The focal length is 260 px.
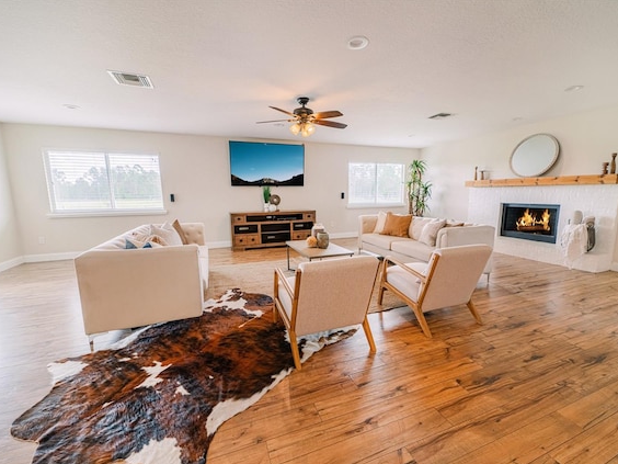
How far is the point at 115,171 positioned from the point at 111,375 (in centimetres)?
465

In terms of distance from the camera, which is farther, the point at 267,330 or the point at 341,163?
the point at 341,163

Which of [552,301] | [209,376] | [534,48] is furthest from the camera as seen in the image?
[552,301]

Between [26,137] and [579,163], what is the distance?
9.47 meters

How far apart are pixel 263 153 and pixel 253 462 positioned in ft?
18.4

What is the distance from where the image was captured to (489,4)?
65.9 inches

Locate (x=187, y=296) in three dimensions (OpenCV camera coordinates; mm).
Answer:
(-1092, 587, 2416)

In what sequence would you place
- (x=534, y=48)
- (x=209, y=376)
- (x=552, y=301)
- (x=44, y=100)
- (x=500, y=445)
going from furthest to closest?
(x=44, y=100) → (x=552, y=301) → (x=534, y=48) → (x=209, y=376) → (x=500, y=445)

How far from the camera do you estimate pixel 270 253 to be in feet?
17.5

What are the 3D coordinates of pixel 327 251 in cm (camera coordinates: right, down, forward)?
(26, 26, 350)

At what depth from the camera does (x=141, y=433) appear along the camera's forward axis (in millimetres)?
1421

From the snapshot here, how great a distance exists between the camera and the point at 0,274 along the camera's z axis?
14.2 ft

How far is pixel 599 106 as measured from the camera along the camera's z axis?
3749 millimetres

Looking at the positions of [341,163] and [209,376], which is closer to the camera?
[209,376]

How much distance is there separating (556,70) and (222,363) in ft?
13.7

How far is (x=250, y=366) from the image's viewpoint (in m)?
1.93

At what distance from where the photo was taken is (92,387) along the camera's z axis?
179 cm

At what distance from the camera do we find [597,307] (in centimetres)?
273

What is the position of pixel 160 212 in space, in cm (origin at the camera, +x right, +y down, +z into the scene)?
(-308, -41, 556)

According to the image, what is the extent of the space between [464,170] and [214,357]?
6.52 m

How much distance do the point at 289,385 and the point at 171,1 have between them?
2.62 m

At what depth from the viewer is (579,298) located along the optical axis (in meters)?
2.96

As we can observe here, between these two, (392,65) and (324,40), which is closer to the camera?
(324,40)
